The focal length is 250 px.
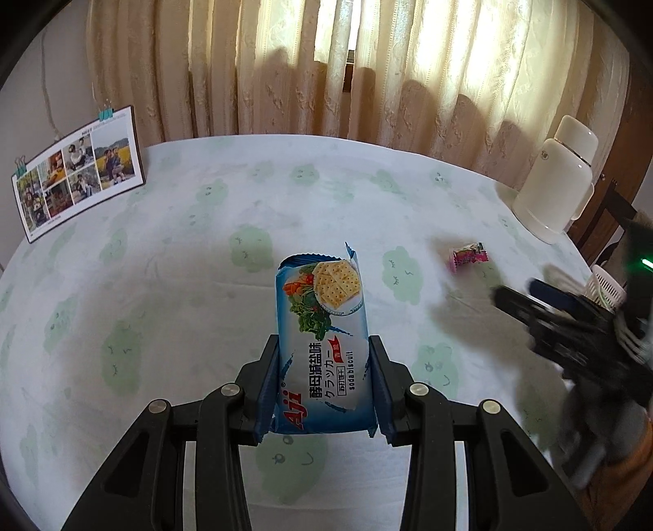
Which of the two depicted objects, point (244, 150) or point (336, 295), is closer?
point (336, 295)

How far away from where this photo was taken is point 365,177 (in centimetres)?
36.0

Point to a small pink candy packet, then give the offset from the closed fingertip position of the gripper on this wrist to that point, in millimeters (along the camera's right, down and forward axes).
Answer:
(468,256), offset (165, -58, 123)

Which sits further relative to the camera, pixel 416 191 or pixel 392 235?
pixel 416 191

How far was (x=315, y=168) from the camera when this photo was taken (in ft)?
1.170

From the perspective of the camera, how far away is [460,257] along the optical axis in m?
0.249

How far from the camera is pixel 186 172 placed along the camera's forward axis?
0.336 meters

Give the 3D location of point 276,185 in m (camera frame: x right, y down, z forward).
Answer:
(-0.066, -0.124, 0.321)

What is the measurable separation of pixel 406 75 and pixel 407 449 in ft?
3.151

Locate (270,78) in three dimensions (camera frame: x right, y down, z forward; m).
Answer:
(-0.181, -0.662, 0.632)

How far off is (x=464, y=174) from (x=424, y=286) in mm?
319

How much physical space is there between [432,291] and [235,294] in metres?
0.183

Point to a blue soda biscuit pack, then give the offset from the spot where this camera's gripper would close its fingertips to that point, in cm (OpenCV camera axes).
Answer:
[323, 327], offset (-0.1, -1.4, -2.7)

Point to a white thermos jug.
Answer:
(555, 184)

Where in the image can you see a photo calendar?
(78,172)

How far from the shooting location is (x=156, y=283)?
0.660ft

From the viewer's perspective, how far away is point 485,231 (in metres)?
0.315

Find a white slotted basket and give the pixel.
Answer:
[606,284]

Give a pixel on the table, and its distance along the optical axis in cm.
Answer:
(163,286), 20.1 cm

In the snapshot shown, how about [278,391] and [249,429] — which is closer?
[249,429]

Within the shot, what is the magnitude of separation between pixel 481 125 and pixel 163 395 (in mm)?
1087

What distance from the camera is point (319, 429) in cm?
8.7

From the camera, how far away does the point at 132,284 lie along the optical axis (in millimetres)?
196
